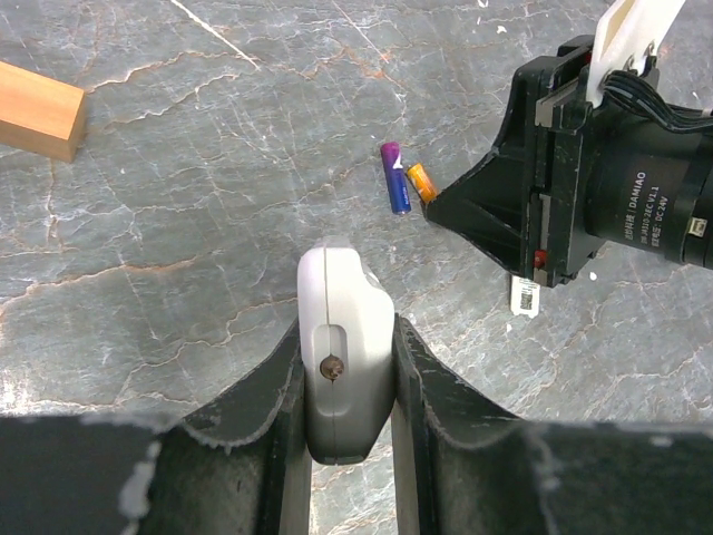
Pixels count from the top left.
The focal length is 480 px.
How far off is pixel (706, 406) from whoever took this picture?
38.8 cm
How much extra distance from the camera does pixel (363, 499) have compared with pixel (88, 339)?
3.9 cm
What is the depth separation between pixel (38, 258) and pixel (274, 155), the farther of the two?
5.9 cm
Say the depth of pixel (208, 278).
23.3 cm
